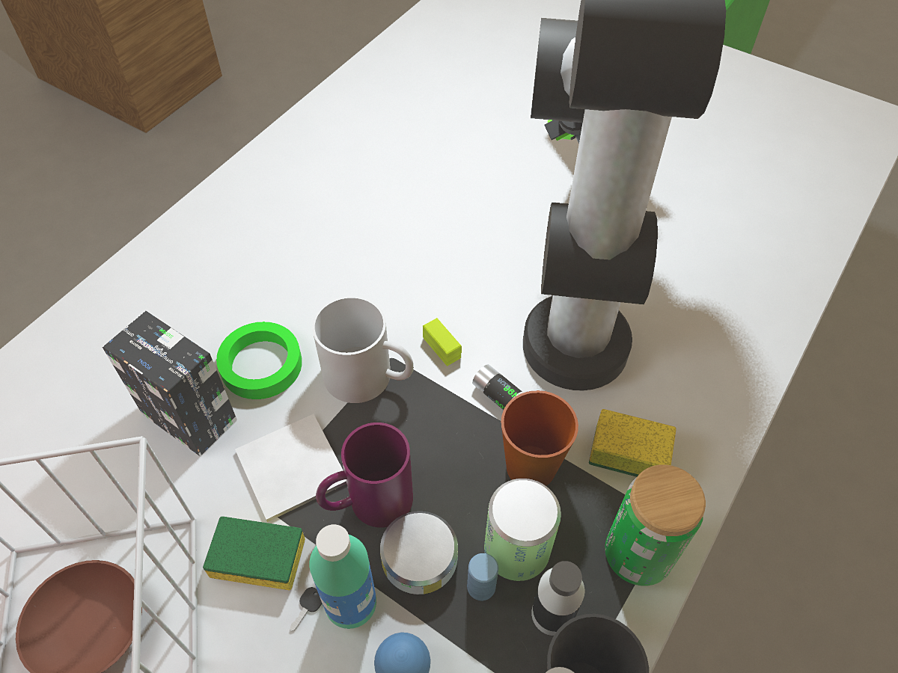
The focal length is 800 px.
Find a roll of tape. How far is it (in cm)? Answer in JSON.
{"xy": [269, 382], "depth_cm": 100.7}
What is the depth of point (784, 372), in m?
1.050
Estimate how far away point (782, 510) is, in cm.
172.0
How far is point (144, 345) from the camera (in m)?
0.889
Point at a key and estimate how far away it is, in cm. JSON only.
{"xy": [307, 605], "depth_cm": 86.5}
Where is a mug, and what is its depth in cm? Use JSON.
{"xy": [354, 334], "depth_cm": 104.2}
